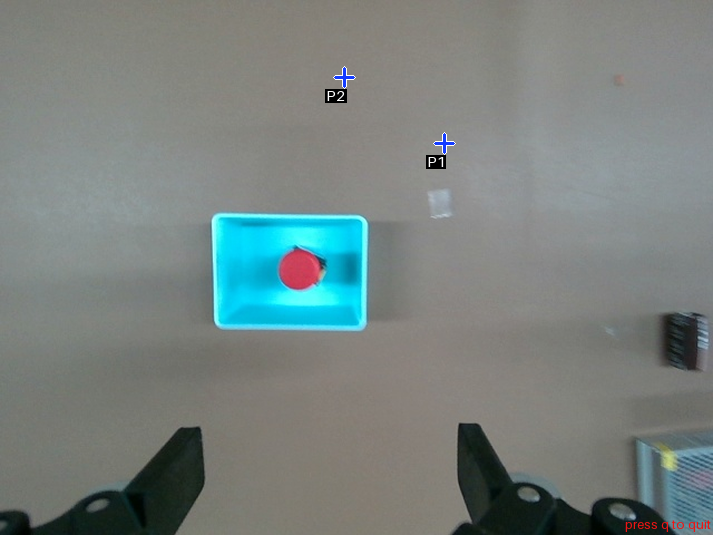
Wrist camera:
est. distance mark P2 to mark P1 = 13 cm
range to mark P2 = 45 cm
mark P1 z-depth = 46 cm
